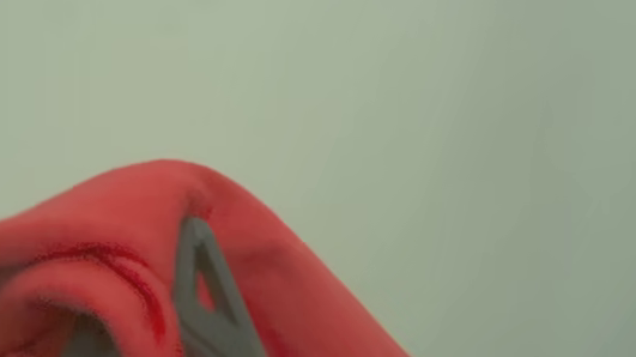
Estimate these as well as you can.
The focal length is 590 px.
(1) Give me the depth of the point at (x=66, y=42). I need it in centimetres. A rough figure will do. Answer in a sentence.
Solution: The camera is separated from the point at (x=66, y=42) by 52 centimetres.
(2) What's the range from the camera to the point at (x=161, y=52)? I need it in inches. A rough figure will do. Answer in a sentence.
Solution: The distance between the lens and the point at (x=161, y=52) is 22 inches.
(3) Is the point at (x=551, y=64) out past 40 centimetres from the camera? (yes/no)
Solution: Yes.
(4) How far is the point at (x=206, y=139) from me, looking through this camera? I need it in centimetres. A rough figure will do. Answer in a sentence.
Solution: The point at (x=206, y=139) appears at a camera distance of 60 centimetres.
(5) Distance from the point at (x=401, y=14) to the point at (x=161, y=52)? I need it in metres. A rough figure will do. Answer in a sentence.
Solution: A string stretched from the point at (x=161, y=52) to the point at (x=401, y=14) would measure 0.27 metres.
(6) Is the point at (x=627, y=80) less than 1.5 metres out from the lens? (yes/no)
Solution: Yes.
